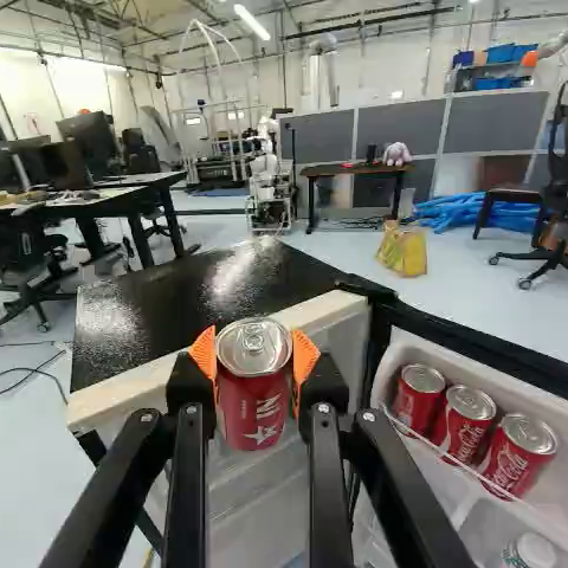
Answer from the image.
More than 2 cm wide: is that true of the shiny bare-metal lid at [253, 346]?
yes
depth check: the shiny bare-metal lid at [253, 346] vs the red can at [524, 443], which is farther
the red can
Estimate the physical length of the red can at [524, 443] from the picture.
9.2 cm
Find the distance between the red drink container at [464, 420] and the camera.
34.4 cm
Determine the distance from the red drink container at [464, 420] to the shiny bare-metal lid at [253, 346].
33.2 cm
